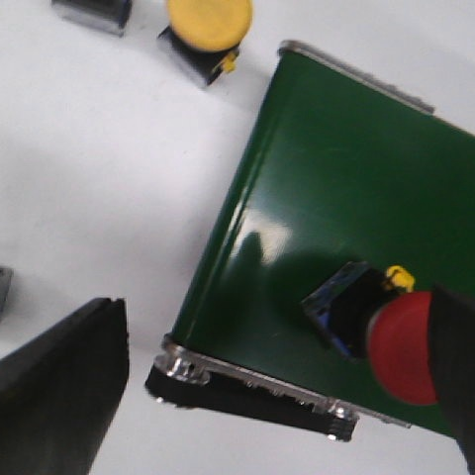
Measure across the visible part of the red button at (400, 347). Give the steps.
True span ≈ 3.3 cm
Opposite edges: (398, 297), (403, 401)
Apparent span = sqrt((403 - 398)^2 + (401 - 297)^2) = 104 px
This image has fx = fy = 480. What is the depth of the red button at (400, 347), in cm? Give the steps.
Distance = focal length * true span / apparent span = 480 * 3.3 / 104 = 15.2 cm
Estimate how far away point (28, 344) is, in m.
0.084
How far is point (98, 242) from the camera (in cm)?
27.6
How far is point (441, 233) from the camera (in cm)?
24.7
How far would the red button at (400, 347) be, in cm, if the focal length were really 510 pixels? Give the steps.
Distance = focal length * true span / apparent span = 510 * 3.3 / 104 = 16.2 cm
